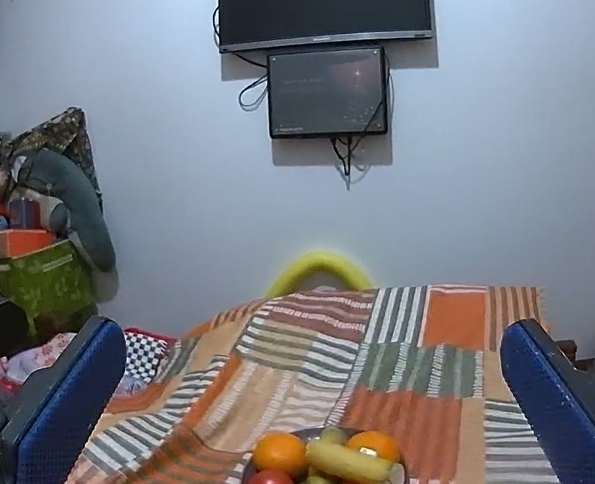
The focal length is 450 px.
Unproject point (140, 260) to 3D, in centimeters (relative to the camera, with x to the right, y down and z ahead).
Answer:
(-64.8, 8.6, 177.8)

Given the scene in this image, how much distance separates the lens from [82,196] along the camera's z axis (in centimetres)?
162.6

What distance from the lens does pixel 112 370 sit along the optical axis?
11.0 centimetres

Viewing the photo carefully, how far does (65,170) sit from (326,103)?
1.046 meters

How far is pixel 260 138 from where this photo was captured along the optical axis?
61.19 inches

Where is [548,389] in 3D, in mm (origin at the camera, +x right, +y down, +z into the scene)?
(60, 37, 93)

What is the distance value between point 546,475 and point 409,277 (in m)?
1.147

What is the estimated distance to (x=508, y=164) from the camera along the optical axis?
1.387m

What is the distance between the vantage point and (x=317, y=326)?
0.798 m

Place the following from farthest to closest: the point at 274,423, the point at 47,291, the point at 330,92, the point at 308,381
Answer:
the point at 47,291 → the point at 330,92 → the point at 308,381 → the point at 274,423

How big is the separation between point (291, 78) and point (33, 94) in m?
1.243

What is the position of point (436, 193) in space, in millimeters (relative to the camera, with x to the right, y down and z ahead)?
(468, -160, 1466)

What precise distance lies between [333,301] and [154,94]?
3.841 ft

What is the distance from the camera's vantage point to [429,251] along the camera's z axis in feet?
4.984

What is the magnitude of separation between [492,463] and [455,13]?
1.367 m

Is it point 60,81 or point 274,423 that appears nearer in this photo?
point 274,423

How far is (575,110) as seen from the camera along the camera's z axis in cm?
128.7

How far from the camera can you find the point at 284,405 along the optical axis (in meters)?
0.655

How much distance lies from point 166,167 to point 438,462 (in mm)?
1459

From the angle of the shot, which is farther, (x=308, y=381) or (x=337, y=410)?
(x=308, y=381)

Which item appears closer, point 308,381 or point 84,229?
point 308,381

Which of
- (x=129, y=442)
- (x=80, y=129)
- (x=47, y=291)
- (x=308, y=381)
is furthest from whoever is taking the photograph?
(x=80, y=129)

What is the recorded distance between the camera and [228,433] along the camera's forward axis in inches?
23.50
